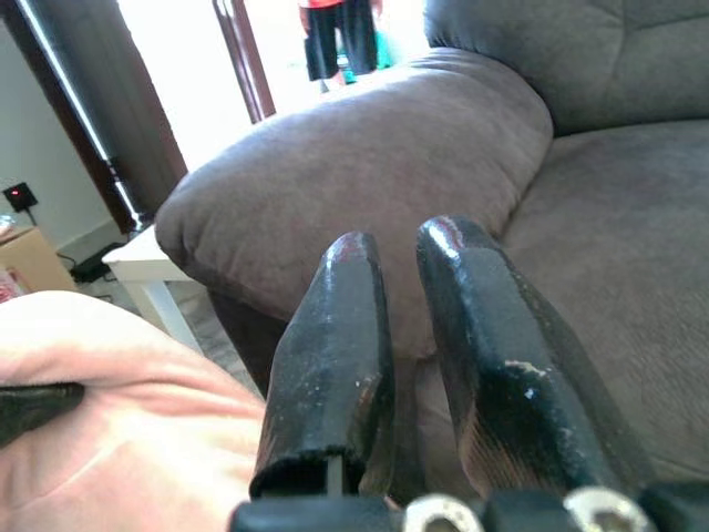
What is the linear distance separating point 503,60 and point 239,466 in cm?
64.1

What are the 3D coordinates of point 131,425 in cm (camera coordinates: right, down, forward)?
(-11.0, 8.3, 21.8)

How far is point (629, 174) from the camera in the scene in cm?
45.0

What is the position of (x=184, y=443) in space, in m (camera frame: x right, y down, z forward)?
(-0.093, 0.103, 0.243)

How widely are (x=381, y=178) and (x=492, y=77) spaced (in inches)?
14.56

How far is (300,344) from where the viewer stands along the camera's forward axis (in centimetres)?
6.2

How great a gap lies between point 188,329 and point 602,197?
2.690 feet

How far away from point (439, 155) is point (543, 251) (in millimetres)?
122

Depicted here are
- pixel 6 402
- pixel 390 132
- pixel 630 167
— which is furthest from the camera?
pixel 630 167

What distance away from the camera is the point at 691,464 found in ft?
0.87

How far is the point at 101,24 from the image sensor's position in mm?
957

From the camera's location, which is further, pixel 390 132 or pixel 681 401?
pixel 390 132

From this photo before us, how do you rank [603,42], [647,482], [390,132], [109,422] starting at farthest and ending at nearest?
[603,42] > [390,132] > [109,422] > [647,482]

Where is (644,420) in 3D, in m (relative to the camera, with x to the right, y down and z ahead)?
(0.184, 0.103, 0.277)

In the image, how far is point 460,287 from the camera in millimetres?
68

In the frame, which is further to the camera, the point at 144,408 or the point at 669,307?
the point at 669,307

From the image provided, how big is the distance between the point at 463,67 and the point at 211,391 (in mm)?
536

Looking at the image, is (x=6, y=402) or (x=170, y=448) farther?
(x=170, y=448)

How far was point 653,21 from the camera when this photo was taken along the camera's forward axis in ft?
1.88

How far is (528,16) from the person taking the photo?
24.48 inches

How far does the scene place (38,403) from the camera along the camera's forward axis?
0.19m

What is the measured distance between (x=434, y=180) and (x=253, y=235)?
0.491 feet

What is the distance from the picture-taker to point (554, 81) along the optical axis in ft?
2.07
